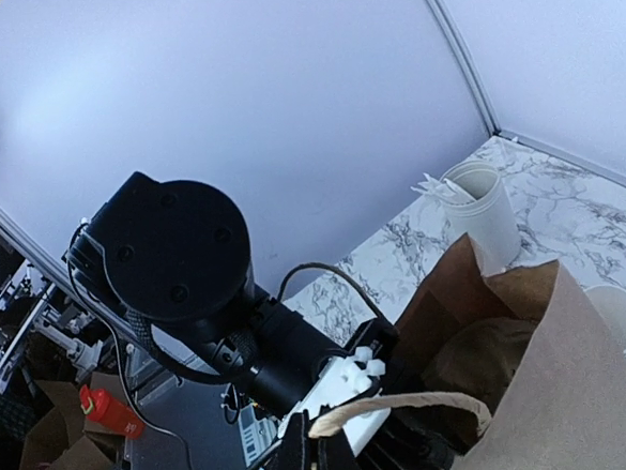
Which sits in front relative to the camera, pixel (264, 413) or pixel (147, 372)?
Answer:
pixel (264, 413)
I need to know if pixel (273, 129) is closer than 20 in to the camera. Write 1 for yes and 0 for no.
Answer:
0
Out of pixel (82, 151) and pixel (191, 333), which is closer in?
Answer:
pixel (191, 333)
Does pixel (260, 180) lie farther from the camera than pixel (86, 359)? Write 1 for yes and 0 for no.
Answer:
0
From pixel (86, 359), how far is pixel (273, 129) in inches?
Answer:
47.1 in
